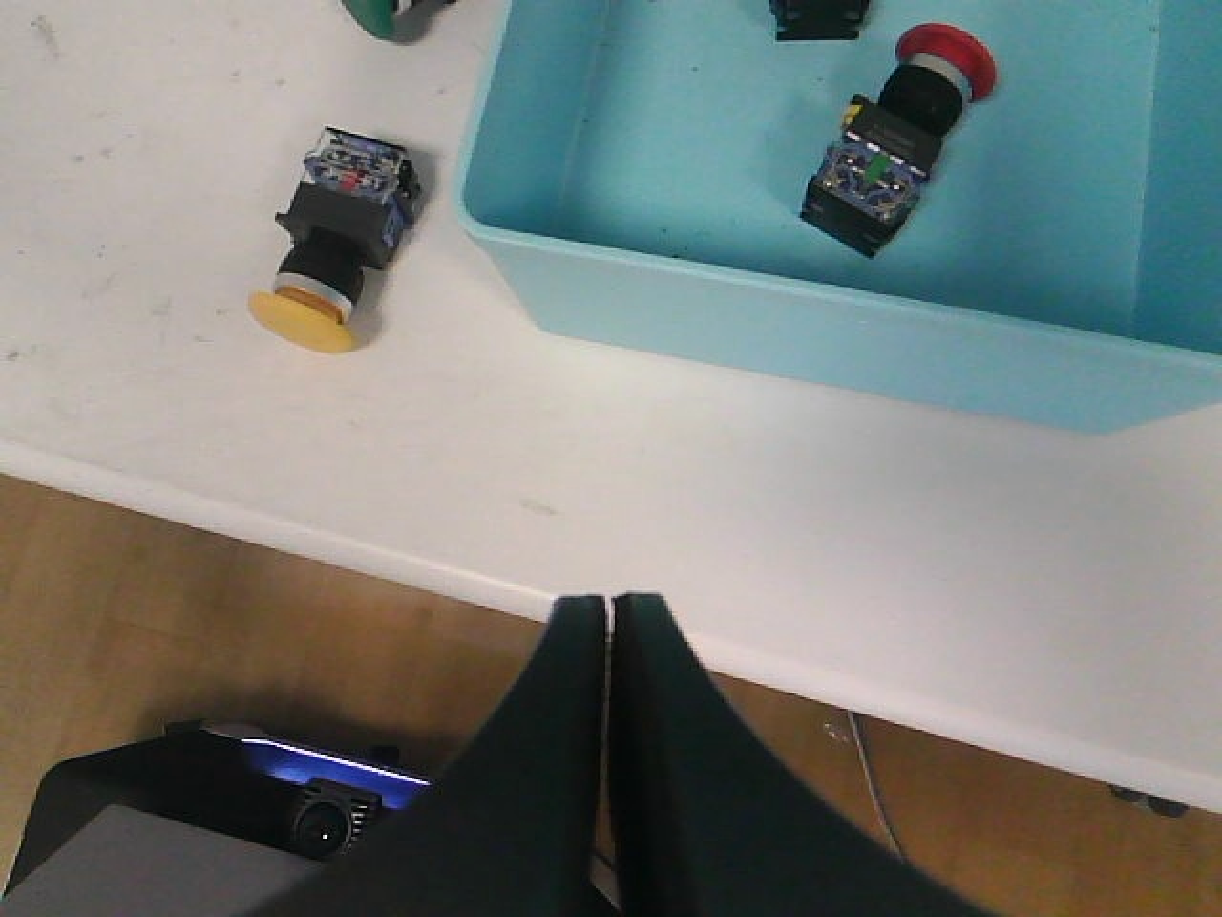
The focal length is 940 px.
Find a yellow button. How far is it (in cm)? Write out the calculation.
Position in the image: (287, 316)
Edges: (250, 298), (351, 349)
Apparent span = sqrt((351 - 250)**2 + (349 - 298)**2) = 113 px
Physical span ~ 3.9 cm
Distance from the camera = focal length * physical span / apparent span = 940 * 3.9 / 113 = 32.4 cm
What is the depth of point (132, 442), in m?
0.358
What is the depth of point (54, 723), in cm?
101.9
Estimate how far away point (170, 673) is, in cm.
102.8
